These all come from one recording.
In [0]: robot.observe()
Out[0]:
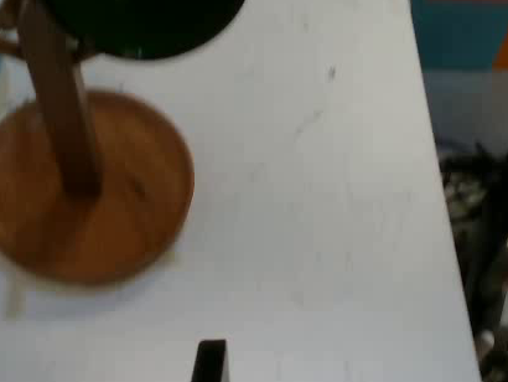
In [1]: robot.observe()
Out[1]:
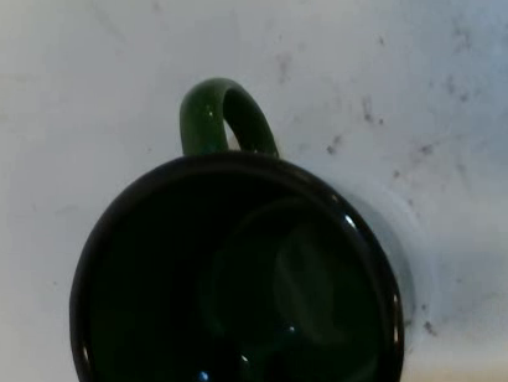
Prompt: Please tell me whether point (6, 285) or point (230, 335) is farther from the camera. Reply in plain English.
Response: point (6, 285)

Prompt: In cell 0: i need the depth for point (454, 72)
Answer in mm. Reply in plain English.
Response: Its depth is about 1380 millimeters.

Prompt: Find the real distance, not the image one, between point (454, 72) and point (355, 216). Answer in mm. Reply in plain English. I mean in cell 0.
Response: 942 millimeters or so.

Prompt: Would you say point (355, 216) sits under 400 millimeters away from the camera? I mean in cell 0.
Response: No.

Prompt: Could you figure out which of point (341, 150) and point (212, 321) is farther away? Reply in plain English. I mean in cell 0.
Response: Point (341, 150) is more distant.

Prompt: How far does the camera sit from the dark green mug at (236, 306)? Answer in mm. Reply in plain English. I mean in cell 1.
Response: About 232 millimeters from the camera.

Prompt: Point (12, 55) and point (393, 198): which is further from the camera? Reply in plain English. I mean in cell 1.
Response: Point (12, 55) lies farther out.

